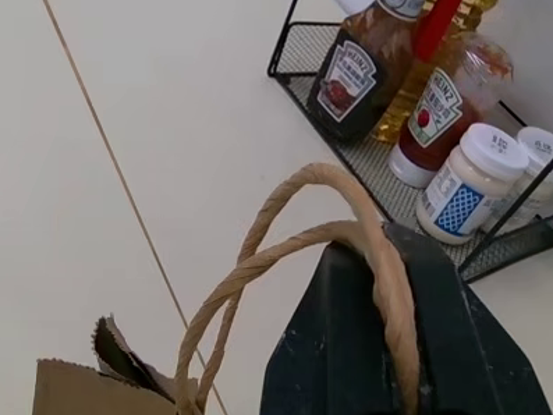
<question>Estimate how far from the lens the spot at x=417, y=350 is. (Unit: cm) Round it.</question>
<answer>Roughly 6 cm.</answer>
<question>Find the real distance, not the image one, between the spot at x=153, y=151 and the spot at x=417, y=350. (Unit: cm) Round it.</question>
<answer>Roughly 41 cm.</answer>
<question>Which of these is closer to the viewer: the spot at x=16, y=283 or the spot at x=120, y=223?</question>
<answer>The spot at x=16, y=283.</answer>
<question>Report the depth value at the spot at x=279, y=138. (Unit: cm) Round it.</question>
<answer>Roughly 52 cm.</answer>
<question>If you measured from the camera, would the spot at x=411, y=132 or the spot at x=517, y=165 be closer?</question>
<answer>The spot at x=517, y=165.</answer>
